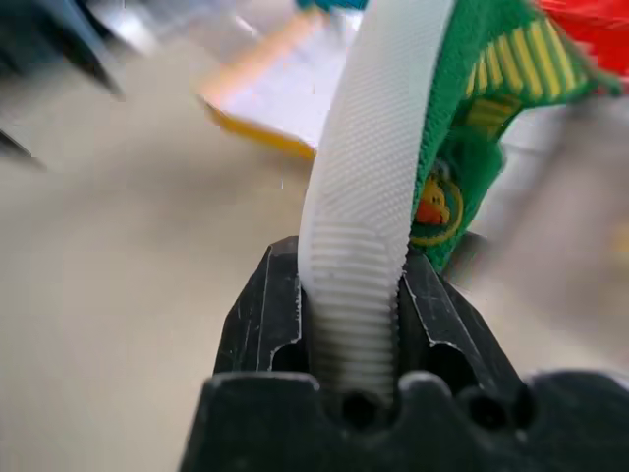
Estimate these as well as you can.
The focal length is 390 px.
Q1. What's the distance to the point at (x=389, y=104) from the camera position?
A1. ~0.077 m

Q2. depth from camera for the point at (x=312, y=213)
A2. ~0.070 m

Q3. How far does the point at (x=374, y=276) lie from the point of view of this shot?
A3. ~0.068 m

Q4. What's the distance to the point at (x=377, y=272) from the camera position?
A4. ~0.068 m

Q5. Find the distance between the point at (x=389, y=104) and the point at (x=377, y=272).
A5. ~0.034 m

